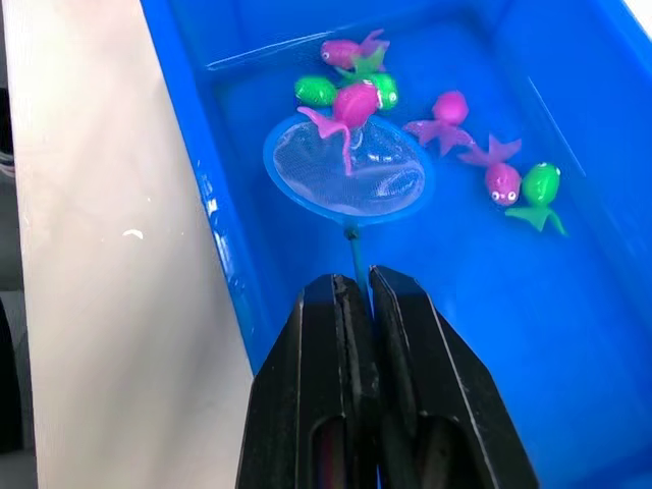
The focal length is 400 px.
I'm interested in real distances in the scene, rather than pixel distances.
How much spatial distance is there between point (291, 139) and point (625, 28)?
15.0cm

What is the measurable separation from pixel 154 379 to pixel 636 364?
23.8 centimetres

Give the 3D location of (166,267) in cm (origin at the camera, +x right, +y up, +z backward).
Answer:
(-8.8, -1.3, -22.1)

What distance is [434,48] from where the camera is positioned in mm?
238

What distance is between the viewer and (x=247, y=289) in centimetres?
14.0

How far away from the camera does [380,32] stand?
239 millimetres

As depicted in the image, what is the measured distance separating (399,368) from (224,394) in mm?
161

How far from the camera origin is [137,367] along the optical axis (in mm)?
206

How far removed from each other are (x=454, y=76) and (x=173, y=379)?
0.751 feet

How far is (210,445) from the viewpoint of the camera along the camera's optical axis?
0.192 m

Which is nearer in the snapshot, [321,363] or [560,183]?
[321,363]

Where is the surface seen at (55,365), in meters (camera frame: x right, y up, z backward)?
(-0.142, -0.064, -0.207)

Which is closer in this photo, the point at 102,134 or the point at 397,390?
the point at 397,390

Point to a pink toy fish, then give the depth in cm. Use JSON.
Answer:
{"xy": [352, 104], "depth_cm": 19.6}

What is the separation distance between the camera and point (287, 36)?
0.751 ft

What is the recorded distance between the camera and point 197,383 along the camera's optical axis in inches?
7.94

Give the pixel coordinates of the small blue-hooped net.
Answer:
(356, 170)

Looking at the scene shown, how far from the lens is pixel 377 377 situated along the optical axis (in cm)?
6.2
